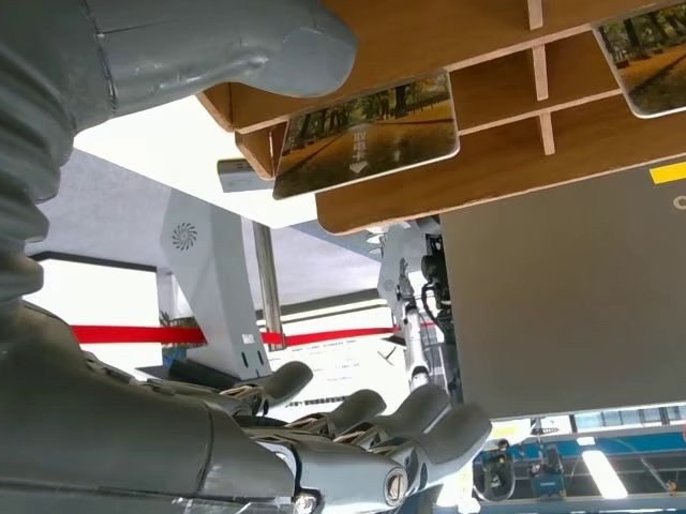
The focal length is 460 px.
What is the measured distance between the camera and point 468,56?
12.5cm

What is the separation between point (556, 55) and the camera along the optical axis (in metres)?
0.141

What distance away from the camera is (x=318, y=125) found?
0.137 metres

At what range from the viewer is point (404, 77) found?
13.1 cm

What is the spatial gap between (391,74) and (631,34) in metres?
0.061

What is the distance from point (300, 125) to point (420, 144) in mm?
42

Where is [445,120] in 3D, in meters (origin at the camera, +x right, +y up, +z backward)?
(0.026, 0.035, -0.117)

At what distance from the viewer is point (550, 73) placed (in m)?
0.140

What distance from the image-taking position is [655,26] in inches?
4.35

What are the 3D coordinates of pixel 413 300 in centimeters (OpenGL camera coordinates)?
(28.8, -17.7, -187.6)

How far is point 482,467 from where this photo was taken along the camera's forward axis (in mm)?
1780

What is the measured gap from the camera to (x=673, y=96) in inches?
3.83

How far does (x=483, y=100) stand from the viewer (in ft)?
0.478

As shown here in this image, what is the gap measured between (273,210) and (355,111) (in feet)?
1.457

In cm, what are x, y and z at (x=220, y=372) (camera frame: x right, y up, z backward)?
(-33.5, -31.6, -127.2)
